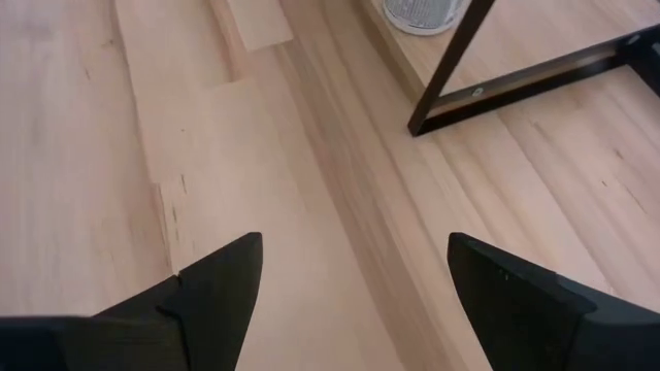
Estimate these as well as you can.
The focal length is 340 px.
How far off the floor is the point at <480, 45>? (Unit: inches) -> It's 1.8 inches up.
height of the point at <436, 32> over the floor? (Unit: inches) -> It's 1.9 inches up.
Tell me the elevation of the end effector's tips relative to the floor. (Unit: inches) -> The tips are 4.1 inches up.
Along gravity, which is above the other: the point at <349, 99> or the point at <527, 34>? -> It's the point at <527, 34>.
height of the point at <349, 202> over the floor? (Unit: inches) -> Its height is 0.0 inches.
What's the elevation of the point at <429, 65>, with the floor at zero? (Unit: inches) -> It's 1.7 inches up.
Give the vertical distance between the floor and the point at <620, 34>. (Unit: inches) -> Its height is 1.8 inches.
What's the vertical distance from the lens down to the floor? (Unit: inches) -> The camera is at 8.4 inches.
